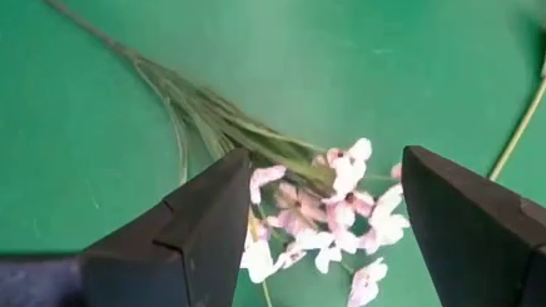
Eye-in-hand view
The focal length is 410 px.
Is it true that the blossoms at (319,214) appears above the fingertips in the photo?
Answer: Nope.
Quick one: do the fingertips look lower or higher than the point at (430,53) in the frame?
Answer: Lower.
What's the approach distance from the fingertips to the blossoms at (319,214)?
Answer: 0.114 meters.
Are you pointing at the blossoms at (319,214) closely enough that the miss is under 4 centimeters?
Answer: Nope.
